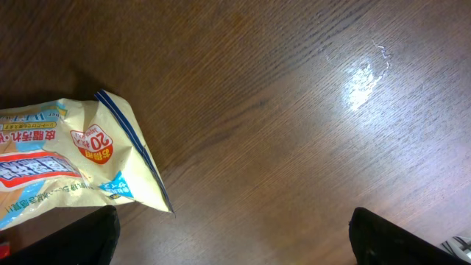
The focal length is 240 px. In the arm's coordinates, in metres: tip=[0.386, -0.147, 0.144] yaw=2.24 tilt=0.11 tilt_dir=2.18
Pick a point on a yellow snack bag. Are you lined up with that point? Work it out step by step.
Yellow snack bag: at (77, 163)
Spot straight below the gripper: (217, 102)
Gap right in the image ≈ -0.116 m
Gap up in the image ≈ -0.032 m
Image right, in the arm's axes = (cos(yaw), sin(yaw)) = (cos(2.24), sin(2.24)) = (-0.620, 0.784)
Image up, in the arm's axes = (-sin(yaw), cos(yaw)) = (-0.784, -0.620)
Move = gap right * image right + gap up * image up = -0.116 * (-0.620, 0.784) + (-0.032) * (-0.784, -0.620) = (0.097, -0.071) m
Target = tip + move = (0.386, -0.147) + (0.097, -0.071) = (0.483, -0.218) m
Distance to move = sqrt(0.097^2 + (-0.071)^2) = 0.120 m
Lined up (within 0.02 m)? 0.120 >= 0.02, so no
